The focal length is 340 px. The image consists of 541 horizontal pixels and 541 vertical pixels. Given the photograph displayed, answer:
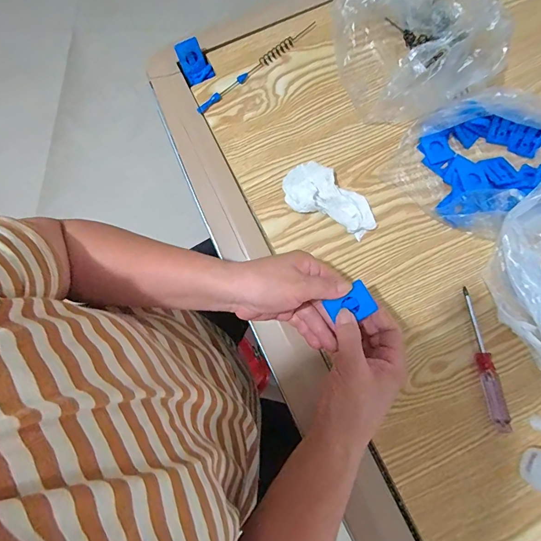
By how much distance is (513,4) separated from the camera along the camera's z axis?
51.0 cm

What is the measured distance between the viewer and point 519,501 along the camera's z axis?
0.386m

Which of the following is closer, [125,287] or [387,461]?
[125,287]

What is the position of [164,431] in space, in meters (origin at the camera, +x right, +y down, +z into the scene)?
(-0.080, 0.119, 0.264)

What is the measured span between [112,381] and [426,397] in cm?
33.1

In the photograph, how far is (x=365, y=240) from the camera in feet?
1.418

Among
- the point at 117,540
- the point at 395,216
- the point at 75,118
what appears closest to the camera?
the point at 117,540

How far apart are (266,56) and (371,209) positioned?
0.879ft

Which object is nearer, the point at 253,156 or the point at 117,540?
the point at 117,540

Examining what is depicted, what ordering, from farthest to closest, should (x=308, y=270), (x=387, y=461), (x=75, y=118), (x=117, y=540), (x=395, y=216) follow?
(x=75, y=118), (x=395, y=216), (x=387, y=461), (x=308, y=270), (x=117, y=540)

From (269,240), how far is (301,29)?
33.0 centimetres

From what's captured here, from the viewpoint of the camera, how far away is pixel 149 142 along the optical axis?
141.7 cm

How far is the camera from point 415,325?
0.415 m

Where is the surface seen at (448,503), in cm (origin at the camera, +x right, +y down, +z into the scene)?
(18.2, 23.6, 38.3)

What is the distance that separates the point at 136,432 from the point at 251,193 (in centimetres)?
30.0

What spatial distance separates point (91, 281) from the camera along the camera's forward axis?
0.335 meters

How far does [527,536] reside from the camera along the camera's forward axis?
0.380 meters

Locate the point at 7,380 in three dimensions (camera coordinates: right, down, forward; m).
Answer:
(-0.140, 0.057, 0.182)

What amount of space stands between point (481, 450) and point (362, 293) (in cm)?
22.0

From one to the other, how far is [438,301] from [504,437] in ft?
0.498

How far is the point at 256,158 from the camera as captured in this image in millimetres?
452

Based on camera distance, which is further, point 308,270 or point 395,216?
point 395,216

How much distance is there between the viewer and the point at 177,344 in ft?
1.154
